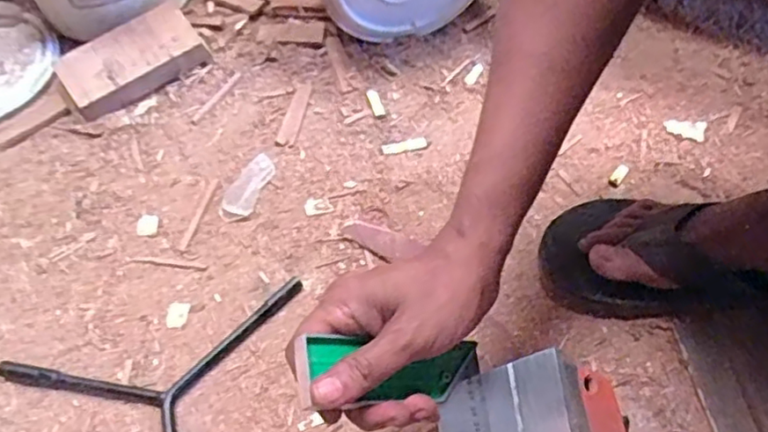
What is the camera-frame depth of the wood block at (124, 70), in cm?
66.6
